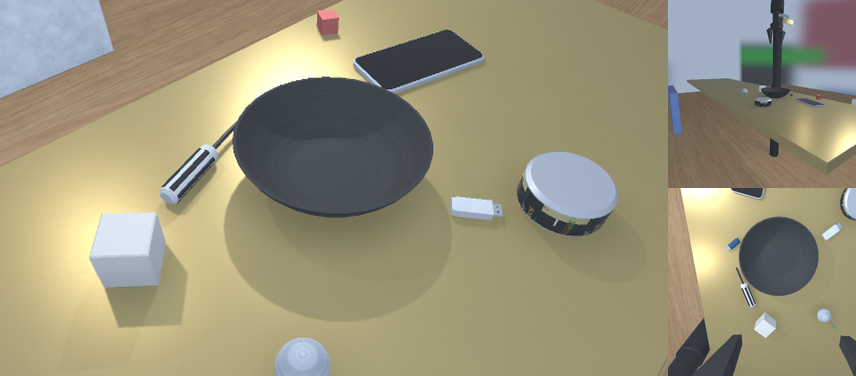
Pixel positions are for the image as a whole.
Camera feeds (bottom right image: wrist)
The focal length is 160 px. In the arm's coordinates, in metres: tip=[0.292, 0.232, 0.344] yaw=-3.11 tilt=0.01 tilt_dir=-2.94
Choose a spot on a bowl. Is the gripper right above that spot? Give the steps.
Bowl: at (778, 256)
Spot straight below the gripper: (780, 257)
Offset right in the image ~ -0.005 m
Offset up in the image ~ 0.004 m
Image right, in the arm's axes = (cos(yaw), sin(yaw)) = (cos(-3.11), sin(-3.11)) = (-1.000, -0.032)
Image up, in the arm's axes = (-sin(yaw), cos(yaw)) = (0.032, -1.000)
Move = offset right * image right + offset up * image up = -0.005 * (-1.000, -0.032) + 0.004 * (0.032, -1.000) = (0.005, -0.004) m
Target = tip + move = (0.292, 0.232) + (0.005, -0.004) = (0.297, 0.228) m
Distance to move = sqrt(0.005**2 + (-0.004)**2) = 0.006 m
Lined up (within 0.02 m)? 0.006 < 0.02, so yes
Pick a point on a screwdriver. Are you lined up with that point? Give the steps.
Screwdriver: at (746, 291)
Spot straight below the gripper: (780, 257)
Offset right in the image ~ -0.091 m
Offset up in the image ~ -0.090 m
Image right, in the arm's axes = (cos(yaw), sin(yaw)) = (cos(-3.11), sin(-3.11)) = (-1.000, -0.032)
Image up, in the arm's axes = (-sin(yaw), cos(yaw)) = (0.032, -1.000)
Move = offset right * image right + offset up * image up = -0.091 * (-1.000, -0.032) + (-0.090) * (0.032, -1.000) = (0.088, 0.093) m
Target = tip + move = (0.292, 0.232) + (0.088, 0.093) = (0.380, 0.325) m
Distance to move = sqrt(0.088**2 + 0.093**2) = 0.128 m
Lined up (within 0.02 m)? 0.128 >= 0.02, so no
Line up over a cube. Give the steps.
Cube: at (765, 325)
Spot straight below the gripper: (780, 257)
Offset right in the image ~ -0.042 m
Offset up in the image ~ -0.183 m
Image right, in the arm's axes = (cos(yaw), sin(yaw)) = (cos(-3.11), sin(-3.11)) = (-1.000, -0.032)
Image up, in the arm's axes = (-sin(yaw), cos(yaw)) = (0.032, -1.000)
Move = offset right * image right + offset up * image up = -0.042 * (-1.000, -0.032) + (-0.183) * (0.032, -1.000) = (0.036, 0.184) m
Target = tip + move = (0.292, 0.232) + (0.036, 0.184) = (0.328, 0.416) m
Distance to move = sqrt(0.036**2 + 0.184**2) = 0.187 m
Lined up before the move (within 0.02 m)? 0.187 >= 0.02, so no
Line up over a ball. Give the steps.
Ball: at (824, 315)
Spot straight below the gripper: (780, 257)
Offset right in the image ~ 0.122 m
Offset up in the image ~ -0.154 m
Image right, in the arm's axes = (cos(yaw), sin(yaw)) = (cos(-3.11), sin(-3.11)) = (-1.000, -0.032)
Image up, in the arm's axes = (-sin(yaw), cos(yaw)) = (0.032, -1.000)
Move = offset right * image right + offset up * image up = 0.122 * (-1.000, -0.032) + (-0.154) * (0.032, -1.000) = (-0.127, 0.150) m
Target = tip + move = (0.292, 0.232) + (-0.127, 0.150) = (0.165, 0.382) m
Distance to move = sqrt((-0.127)**2 + 0.150**2) = 0.197 m
Lined up before the move (within 0.02 m)? 0.197 >= 0.02, so no
